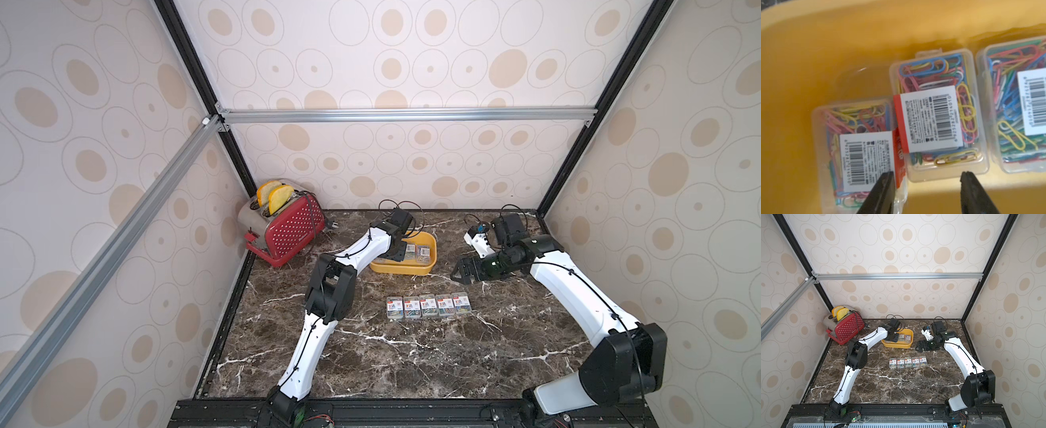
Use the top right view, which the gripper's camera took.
* **the yellow plastic storage box at (766, 65) lateral side vs the fingertips:** left
* **the yellow plastic storage box at (766, 65) depth:** 7.6 centimeters
* **Vertical end effector aim correction toward the yellow plastic storage box at (766, 65) (wrist cam):** up
